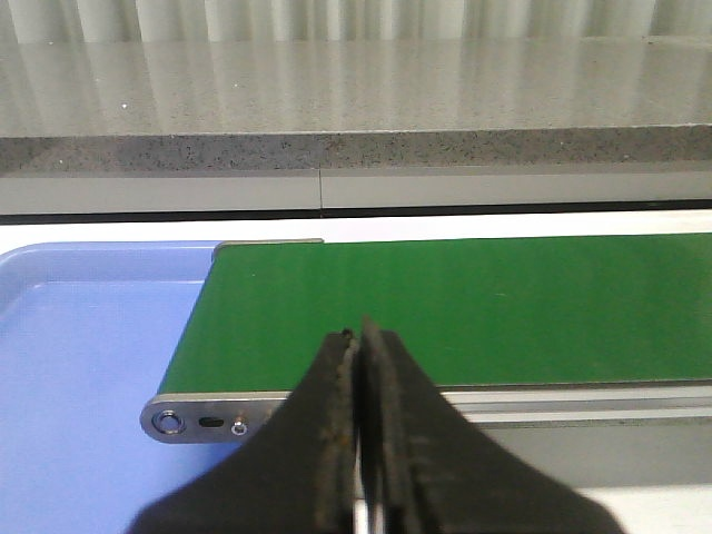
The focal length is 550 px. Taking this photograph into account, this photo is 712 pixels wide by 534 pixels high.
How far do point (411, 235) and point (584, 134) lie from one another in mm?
196

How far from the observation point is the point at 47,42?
3.311 ft

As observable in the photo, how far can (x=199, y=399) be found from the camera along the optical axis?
0.261 meters

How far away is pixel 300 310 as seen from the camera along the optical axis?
0.323 meters

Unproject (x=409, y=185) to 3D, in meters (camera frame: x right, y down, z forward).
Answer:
(0.056, -0.063, 0.578)

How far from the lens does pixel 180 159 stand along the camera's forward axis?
55.0cm

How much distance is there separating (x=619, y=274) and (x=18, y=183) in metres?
0.560

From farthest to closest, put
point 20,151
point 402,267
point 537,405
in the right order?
point 20,151, point 402,267, point 537,405

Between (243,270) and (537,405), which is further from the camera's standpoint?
(243,270)

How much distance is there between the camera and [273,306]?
1.071 feet

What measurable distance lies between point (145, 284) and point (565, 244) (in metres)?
0.337

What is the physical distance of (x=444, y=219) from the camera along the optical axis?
1.886ft

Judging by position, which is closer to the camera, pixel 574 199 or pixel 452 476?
pixel 452 476

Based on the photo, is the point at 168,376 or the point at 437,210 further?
the point at 437,210

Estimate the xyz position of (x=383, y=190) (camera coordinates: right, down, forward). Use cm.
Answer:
(2.8, -5.7, 58.1)

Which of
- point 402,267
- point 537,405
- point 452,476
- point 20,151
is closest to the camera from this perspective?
point 452,476

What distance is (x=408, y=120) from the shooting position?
1.865 feet

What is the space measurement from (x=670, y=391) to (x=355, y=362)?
233 mm

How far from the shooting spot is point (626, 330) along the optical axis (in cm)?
30.1

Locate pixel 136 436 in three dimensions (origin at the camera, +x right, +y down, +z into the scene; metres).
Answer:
(-0.130, 0.113, 0.326)

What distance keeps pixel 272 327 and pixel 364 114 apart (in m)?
0.342

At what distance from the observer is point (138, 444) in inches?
12.65

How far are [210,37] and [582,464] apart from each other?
0.950 meters
